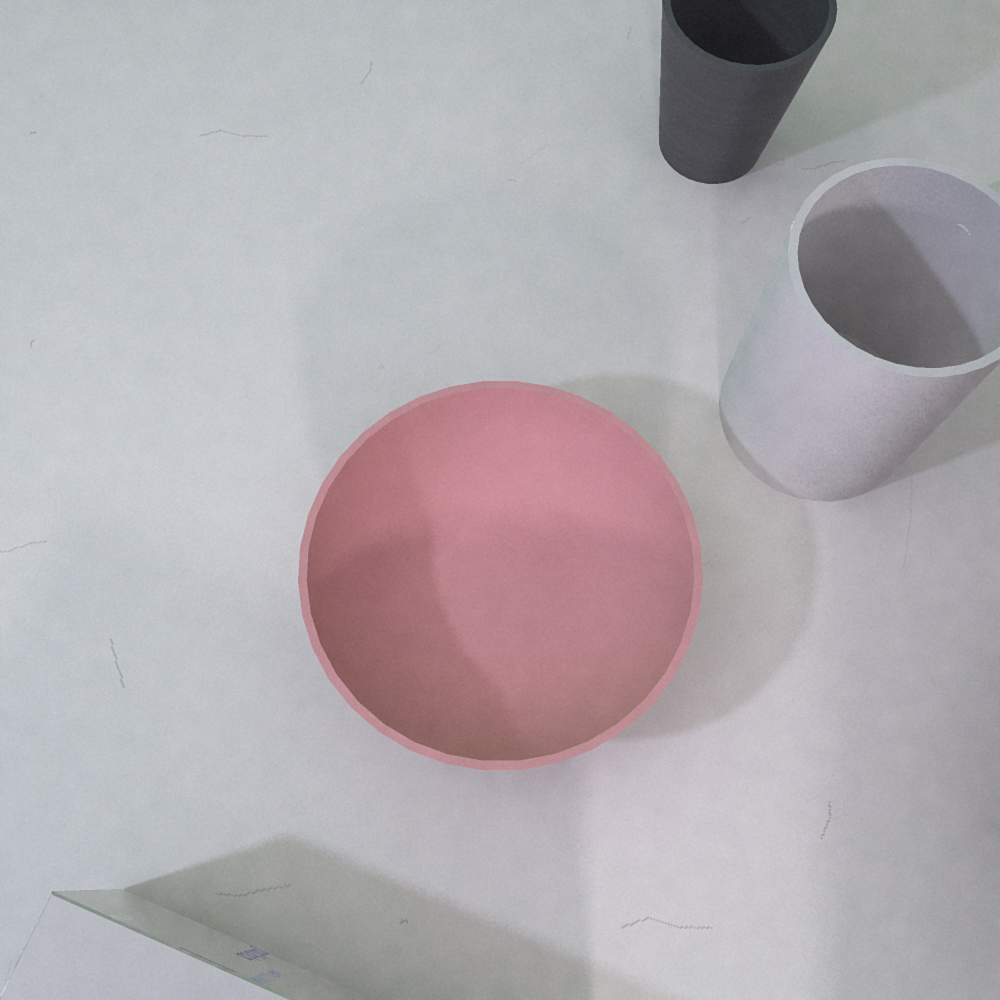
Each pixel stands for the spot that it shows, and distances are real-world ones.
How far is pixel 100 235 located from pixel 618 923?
0.354 metres

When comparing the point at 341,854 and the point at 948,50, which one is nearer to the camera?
the point at 341,854

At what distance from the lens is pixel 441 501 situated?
41.1 cm

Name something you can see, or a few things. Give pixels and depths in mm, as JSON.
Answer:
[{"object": "cup", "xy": [725, 96], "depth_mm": 407}, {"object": "bowl", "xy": [500, 575], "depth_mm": 405}]

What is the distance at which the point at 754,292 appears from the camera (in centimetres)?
45.1

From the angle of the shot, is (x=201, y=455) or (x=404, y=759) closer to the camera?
(x=404, y=759)

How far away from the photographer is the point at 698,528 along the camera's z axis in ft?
1.362

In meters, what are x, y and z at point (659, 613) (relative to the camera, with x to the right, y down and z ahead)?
(0.057, 0.041, 0.379)

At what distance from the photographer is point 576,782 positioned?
1.255 ft

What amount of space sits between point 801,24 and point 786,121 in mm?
61

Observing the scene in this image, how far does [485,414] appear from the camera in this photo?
0.398m

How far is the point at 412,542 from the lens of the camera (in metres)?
0.407

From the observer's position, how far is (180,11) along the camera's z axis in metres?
0.503

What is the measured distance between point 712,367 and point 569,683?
14.8cm

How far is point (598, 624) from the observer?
396 millimetres

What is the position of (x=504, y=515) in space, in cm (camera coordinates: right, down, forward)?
(0.2, 0.6, 41.3)

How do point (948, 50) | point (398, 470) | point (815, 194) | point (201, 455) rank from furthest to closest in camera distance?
point (948, 50) > point (201, 455) > point (398, 470) > point (815, 194)

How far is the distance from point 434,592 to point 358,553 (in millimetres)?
33
